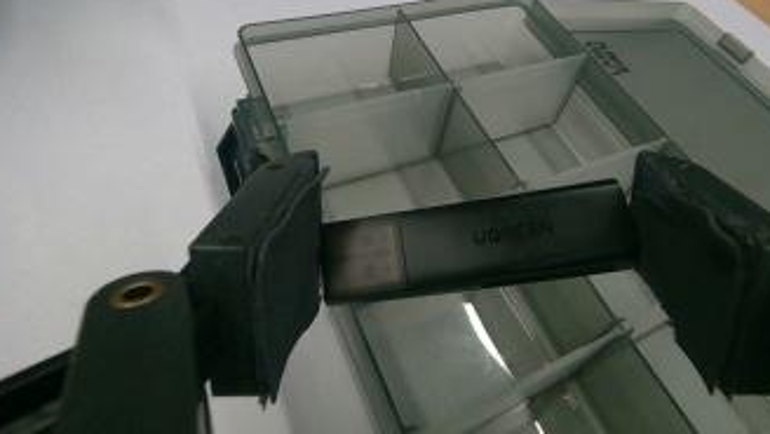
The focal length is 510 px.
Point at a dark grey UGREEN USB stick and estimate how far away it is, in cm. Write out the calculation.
Location: (557, 233)
Endpoints: (323, 266), (632, 222)
Size in the image = sqrt((632 - 323)^2 + (266 - 222)^2) = 312 px
True size: about 5.2 cm
Depth = focal length * true size / size in the image = 510 * 5.2 / 312 = 8.5 cm
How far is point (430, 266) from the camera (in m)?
0.084
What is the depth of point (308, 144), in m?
0.171
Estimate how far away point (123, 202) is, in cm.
17.7
